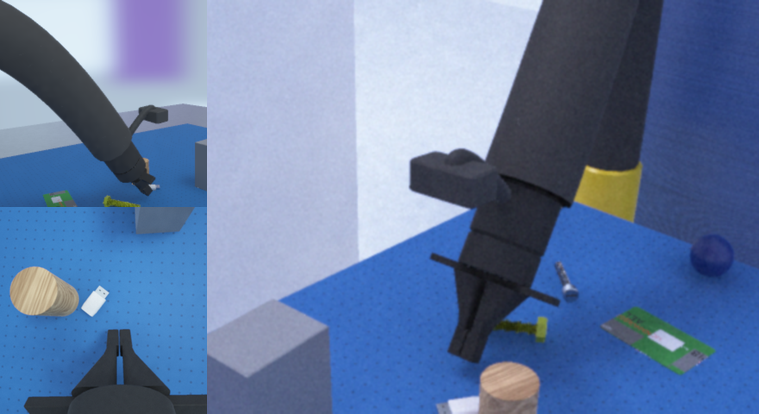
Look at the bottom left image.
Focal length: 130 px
- How much distance separates the camera from the plug @ 95,301 in cm?
- 15.3 cm.
- Distance of the point at 72,251 relative to the cylinder @ 42,293 in cm?
- 8.3 cm.
- What depth does the camera see the cylinder @ 42,293 at in cm?
- 11.3 cm.
- Tell me the distance from the viewpoint to the point at 62,238. I need it in cm.
- 17.3 cm.
- Is the point at 38,237 nearer the camera than the point at 174,315, or is it the reverse?
- The point at 174,315.
